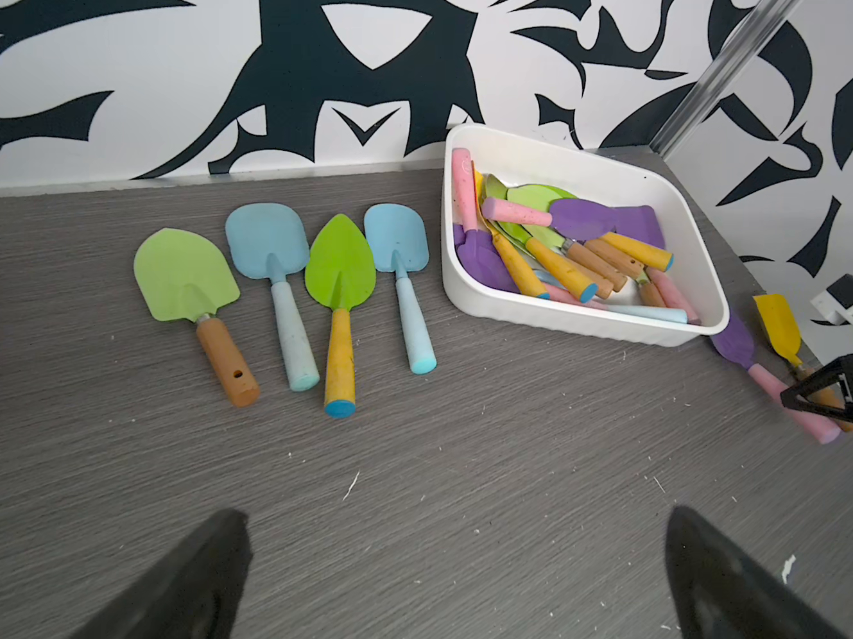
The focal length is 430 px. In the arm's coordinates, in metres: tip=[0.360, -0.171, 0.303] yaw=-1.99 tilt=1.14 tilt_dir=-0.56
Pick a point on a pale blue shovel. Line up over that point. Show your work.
Pale blue shovel: pixel (265, 233)
Spot straight below the gripper: (335, 611)
Error right in the picture ≈ -0.119 m
Error up in the picture ≈ 0.301 m
Picture right, in the arm's axes = (cos(yaw), sin(yaw)) = (cos(-1.99), sin(-1.99)) = (-0.407, -0.913)
Picture up, in the arm's axes = (-sin(yaw), cos(yaw)) = (0.913, -0.407)
Move = error right × picture right + error up × picture up = -0.119 × (-0.407, -0.913) + 0.301 × (0.913, -0.407) = (0.323, -0.014) m
Target = tip + move = (0.360, -0.171) + (0.323, -0.014) = (0.683, -0.185) m
Length of the move = √(0.323² + (-0.014)²) = 0.323 m
Lined up to begin with (within 0.02 m)? 0.323 ≥ 0.02, so no
